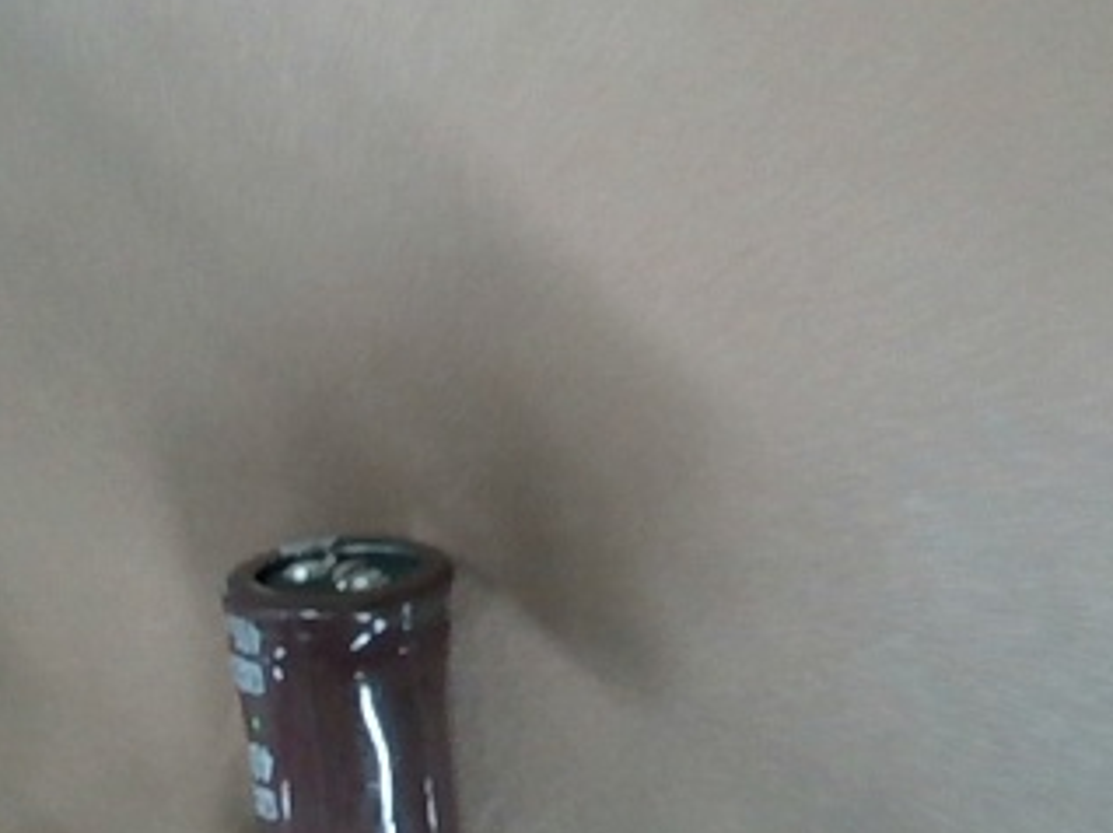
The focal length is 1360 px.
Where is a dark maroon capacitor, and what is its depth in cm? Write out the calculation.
Pixel: (355, 789)
Opposite edges: (254, 803), (456, 789)
Size in the image = sqrt((456 - 254)^2 + (803 - 789)^2) = 202 px
Real size ≈ 2.5 cm
Distance from the camera = focal length * real size / size in the image = 1360 * 2.5 / 202 = 16.8 cm
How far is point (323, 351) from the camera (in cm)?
18.3
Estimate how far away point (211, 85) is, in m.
0.176
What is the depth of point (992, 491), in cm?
18.9
